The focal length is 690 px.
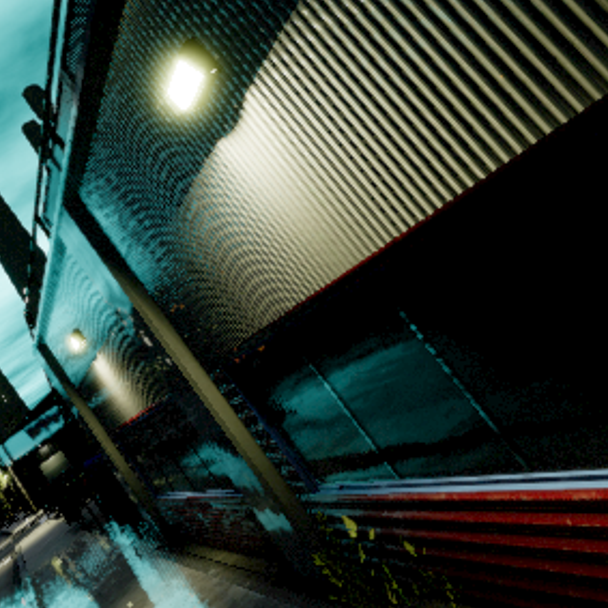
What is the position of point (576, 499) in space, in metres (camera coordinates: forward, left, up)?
(4.20, -1.38, -0.99)

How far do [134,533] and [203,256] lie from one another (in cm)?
1551

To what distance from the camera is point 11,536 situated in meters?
64.6

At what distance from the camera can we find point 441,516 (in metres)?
5.45

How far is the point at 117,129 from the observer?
5704mm

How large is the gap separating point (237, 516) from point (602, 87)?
8.45 metres

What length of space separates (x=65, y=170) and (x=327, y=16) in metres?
4.08

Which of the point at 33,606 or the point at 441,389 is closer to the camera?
the point at 441,389

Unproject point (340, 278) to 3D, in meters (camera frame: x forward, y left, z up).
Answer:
(4.56, -0.20, 0.19)

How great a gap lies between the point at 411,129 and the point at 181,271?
3544 millimetres

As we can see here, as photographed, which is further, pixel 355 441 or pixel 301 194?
pixel 355 441

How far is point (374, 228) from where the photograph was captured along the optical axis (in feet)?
13.1

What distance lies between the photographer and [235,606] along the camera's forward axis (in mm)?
8797

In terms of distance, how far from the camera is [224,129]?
449 centimetres

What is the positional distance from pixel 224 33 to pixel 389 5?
49.2 inches

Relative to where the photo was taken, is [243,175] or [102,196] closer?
[243,175]

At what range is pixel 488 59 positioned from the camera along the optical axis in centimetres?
285

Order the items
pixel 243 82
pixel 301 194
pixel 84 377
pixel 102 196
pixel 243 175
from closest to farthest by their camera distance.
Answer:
pixel 243 82
pixel 301 194
pixel 243 175
pixel 102 196
pixel 84 377

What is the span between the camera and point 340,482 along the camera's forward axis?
6741mm

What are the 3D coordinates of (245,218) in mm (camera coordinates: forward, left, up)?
(4974, 440, 639)

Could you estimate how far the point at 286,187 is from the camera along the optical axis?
438 centimetres

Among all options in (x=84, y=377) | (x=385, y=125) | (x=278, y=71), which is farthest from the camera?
(x=84, y=377)

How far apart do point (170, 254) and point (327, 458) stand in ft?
7.75
